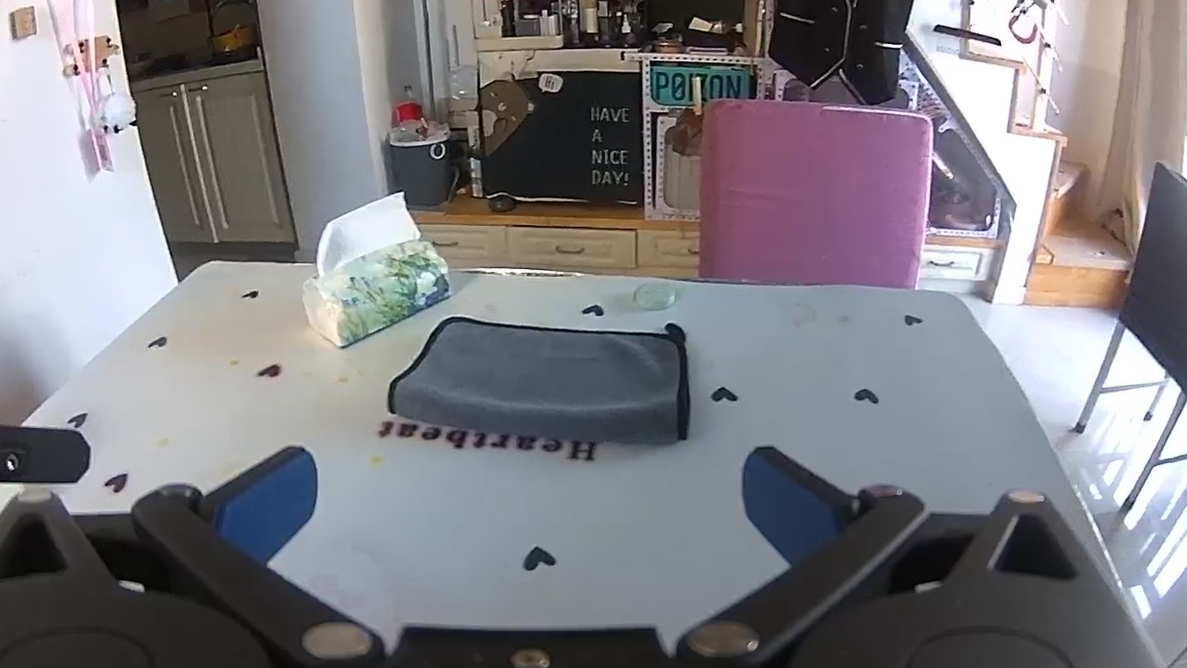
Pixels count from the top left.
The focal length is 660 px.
How wide is the floral tissue pack located at <377, 273>, so I know how far to open the claw (inches)? Return JSON. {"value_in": 7.0}
Distance from the grey towel located at <479, 377> to the floral tissue pack located at <377, 273> (inches)? Return JSON. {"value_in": 8.1}
The floral tissue pack located at <377, 273> or the pink cushion located at <812, 193>: which one is farther away from the camera? Return JSON. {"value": "pink cushion"}
I want to know how far the grey towel located at <479, 377> is from the camera. I need it in inches. Return JSON. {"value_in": 27.5}
